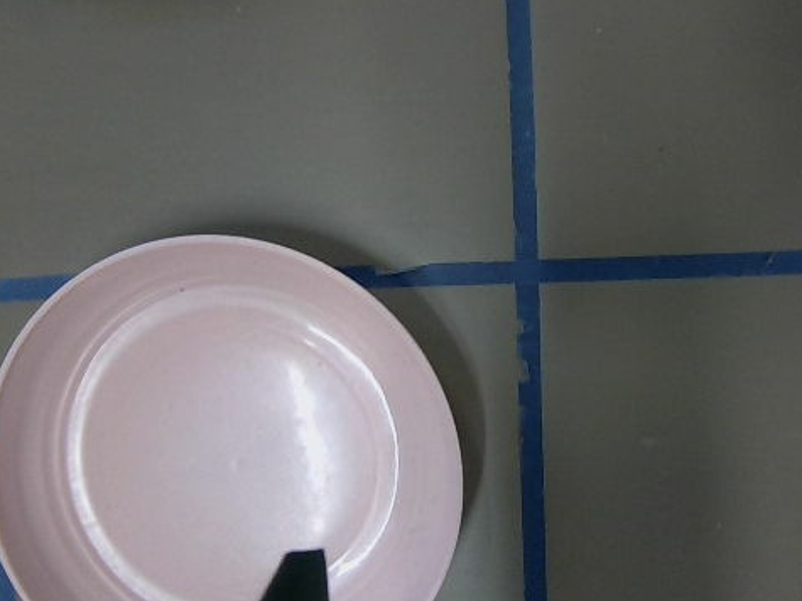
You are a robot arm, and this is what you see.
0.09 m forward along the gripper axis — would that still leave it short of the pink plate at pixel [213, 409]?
yes
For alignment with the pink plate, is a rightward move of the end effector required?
no
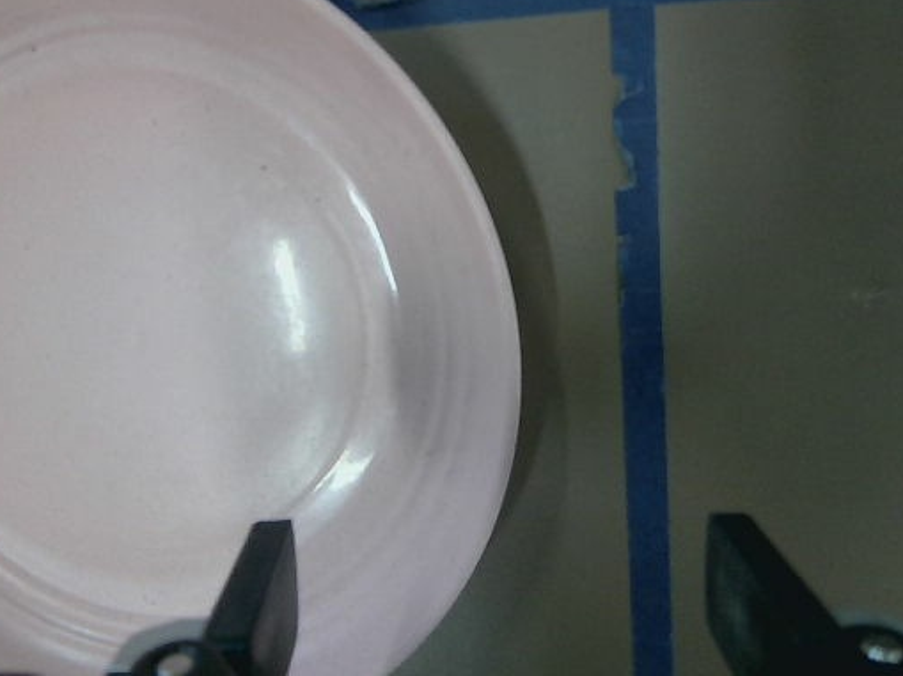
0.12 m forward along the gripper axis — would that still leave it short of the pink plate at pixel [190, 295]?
no
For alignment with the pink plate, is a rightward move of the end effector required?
no
